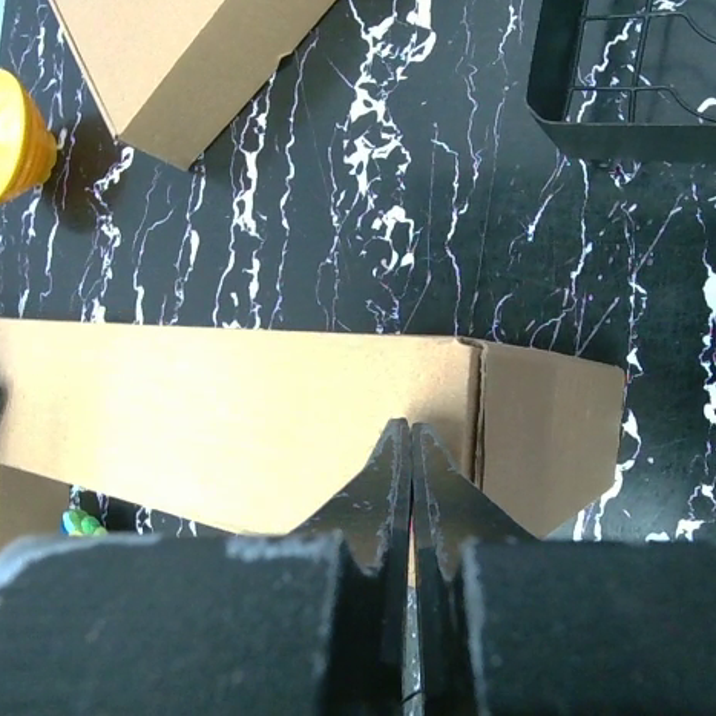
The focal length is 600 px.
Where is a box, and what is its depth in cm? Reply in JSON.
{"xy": [216, 426], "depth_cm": 18.7}
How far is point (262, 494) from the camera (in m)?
0.176
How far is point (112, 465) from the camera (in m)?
0.209
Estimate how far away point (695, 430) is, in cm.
28.6
